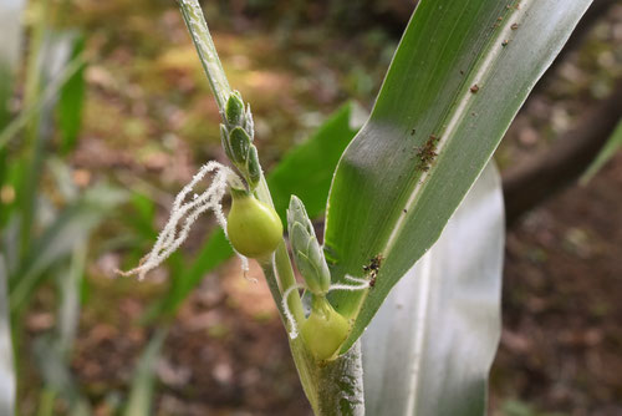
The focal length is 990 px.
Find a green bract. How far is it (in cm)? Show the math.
Location: (307, 249)
Edge pixels: (291, 196), (321, 294)
Size in pixels = sqrt((321 - 291)^2 + (294 - 196)^2) = 102 px
Real size ≈ 1.6 cm
Distance = focal length * real size / size in pixels = 990 * 1.6 / 102 = 15.5 cm
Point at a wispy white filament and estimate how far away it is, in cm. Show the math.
Location: (189, 217)
Edge pixels: (138, 278), (229, 168)
Size in pixels = sqrt((229 - 138)^2 + (278 - 168)^2) = 143 px
Real size ≈ 2.2 cm
Distance = focal length * real size / size in pixels = 990 * 2.2 / 143 = 15.2 cm
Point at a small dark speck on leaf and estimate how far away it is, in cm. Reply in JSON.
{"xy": [427, 153], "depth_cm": 16.9}
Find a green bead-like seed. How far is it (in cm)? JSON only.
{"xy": [324, 330], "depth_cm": 15.1}
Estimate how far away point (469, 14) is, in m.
0.17
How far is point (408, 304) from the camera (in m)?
0.23
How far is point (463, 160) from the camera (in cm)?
16.2
